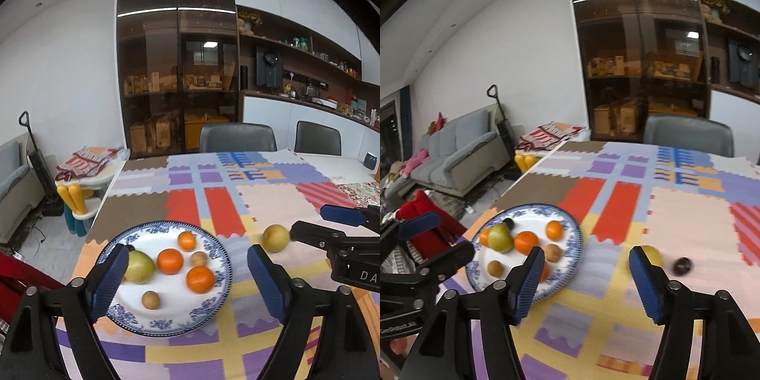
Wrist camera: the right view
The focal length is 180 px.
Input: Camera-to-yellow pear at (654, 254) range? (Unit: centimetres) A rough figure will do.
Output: 20
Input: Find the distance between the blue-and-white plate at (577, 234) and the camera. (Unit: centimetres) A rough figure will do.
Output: 29
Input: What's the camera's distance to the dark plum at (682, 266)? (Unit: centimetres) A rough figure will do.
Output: 19
